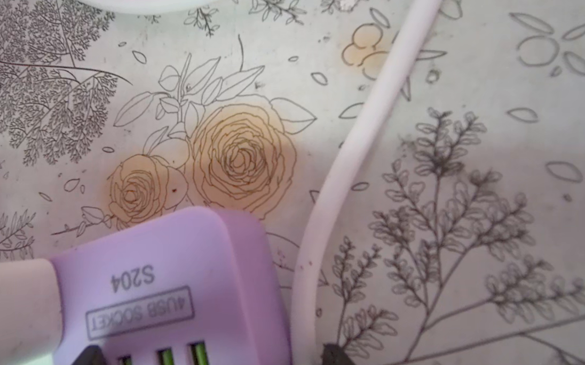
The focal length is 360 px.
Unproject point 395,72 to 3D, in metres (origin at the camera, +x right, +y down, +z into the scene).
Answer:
(0.028, -0.031, 0.112)

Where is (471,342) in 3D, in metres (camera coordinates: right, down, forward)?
(0.042, 0.037, 0.103)

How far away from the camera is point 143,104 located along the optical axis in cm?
13.0

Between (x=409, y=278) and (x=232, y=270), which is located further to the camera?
(x=409, y=278)

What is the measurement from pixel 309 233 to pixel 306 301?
1.8 centimetres

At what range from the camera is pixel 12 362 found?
2.88 inches

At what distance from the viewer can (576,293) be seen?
100 mm

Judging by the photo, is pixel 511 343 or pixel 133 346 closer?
pixel 133 346

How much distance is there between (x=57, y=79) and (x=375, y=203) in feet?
0.457

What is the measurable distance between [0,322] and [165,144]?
0.240 feet

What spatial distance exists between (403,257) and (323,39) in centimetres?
6.6

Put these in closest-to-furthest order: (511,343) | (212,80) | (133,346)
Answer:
(133,346)
(511,343)
(212,80)

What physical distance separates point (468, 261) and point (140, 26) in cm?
13.4

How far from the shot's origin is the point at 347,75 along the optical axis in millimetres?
115

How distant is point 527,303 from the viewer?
0.102 meters

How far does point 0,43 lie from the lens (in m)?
0.152

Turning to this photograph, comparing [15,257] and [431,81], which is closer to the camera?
[431,81]

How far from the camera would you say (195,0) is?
12.8cm

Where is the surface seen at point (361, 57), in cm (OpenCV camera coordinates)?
(2.0, -3.6, 11.5)

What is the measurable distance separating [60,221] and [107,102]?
5.1 cm

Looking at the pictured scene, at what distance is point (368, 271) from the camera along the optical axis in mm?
109

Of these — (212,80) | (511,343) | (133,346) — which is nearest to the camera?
(133,346)

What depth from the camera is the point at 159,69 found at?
13.0 centimetres
